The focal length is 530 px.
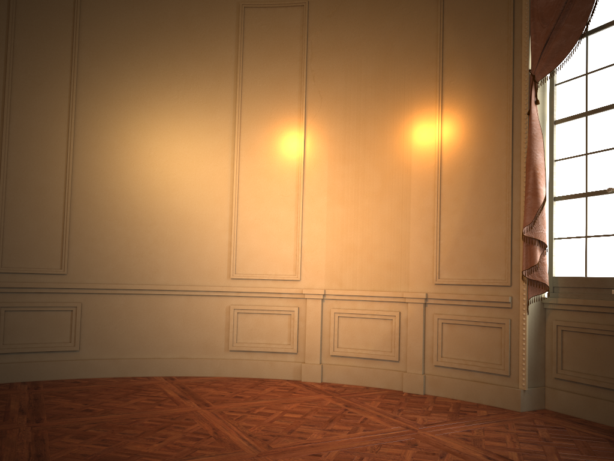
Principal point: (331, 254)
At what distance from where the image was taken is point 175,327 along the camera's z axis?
207 inches

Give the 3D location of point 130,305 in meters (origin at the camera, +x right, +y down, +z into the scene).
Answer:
(-1.95, 0.49, 5.16)

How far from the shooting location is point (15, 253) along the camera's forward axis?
4774 millimetres

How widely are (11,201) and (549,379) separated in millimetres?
4863

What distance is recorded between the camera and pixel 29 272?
4.81m

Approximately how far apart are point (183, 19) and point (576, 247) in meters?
4.30

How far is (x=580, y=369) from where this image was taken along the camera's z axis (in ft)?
13.2

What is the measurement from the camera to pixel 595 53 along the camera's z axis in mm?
4031

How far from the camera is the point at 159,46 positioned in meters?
5.33

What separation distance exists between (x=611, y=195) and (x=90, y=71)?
15.5 feet

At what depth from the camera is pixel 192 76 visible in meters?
5.38

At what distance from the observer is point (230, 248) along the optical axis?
17.5 feet

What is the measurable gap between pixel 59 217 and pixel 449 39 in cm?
392

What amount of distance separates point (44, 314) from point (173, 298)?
3.76ft

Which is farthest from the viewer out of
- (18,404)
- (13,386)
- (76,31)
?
(76,31)

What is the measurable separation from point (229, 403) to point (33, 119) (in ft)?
10.4

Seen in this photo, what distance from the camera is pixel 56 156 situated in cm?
496

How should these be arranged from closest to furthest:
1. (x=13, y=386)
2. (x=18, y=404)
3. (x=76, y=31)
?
1. (x=18, y=404)
2. (x=13, y=386)
3. (x=76, y=31)

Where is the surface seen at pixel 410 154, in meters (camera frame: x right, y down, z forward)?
(0.73, -0.92, 4.90)

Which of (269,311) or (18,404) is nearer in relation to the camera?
(18,404)

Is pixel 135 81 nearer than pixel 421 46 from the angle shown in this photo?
No

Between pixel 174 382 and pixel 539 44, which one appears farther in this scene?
pixel 174 382

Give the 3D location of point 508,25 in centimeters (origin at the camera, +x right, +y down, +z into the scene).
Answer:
(146, -189, 439)
